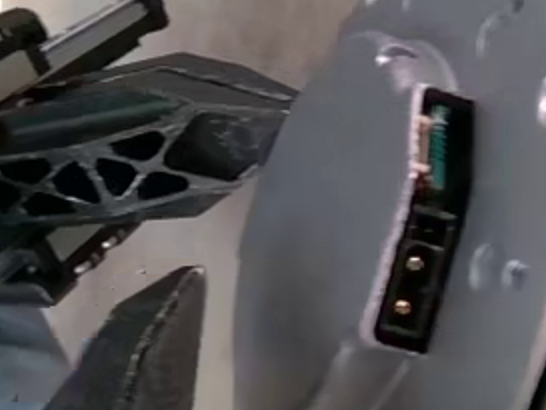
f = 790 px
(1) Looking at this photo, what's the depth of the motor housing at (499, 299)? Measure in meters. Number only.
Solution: 0.070
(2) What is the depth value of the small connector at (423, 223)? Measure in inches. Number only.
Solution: 3.1
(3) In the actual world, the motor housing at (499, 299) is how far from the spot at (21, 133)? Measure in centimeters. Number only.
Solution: 10.9
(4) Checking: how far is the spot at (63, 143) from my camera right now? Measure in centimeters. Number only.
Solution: 14.8
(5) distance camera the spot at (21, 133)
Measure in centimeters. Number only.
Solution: 15.2
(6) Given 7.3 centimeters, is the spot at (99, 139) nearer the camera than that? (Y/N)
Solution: N
